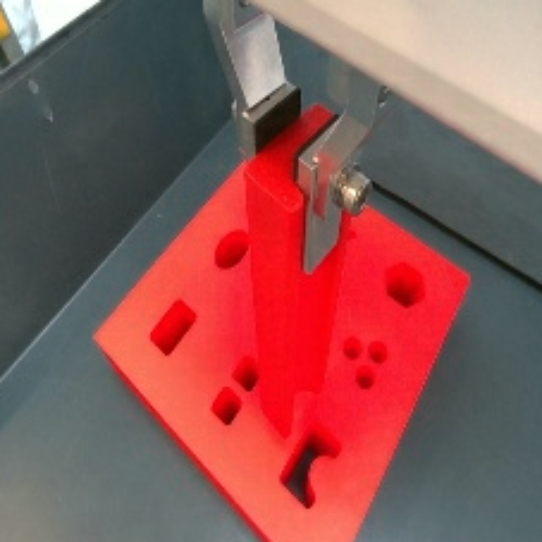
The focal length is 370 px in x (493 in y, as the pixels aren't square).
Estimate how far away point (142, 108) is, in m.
0.38
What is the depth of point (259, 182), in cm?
12.6
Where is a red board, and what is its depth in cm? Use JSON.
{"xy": [185, 337], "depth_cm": 29.9}
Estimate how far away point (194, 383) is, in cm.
28.3
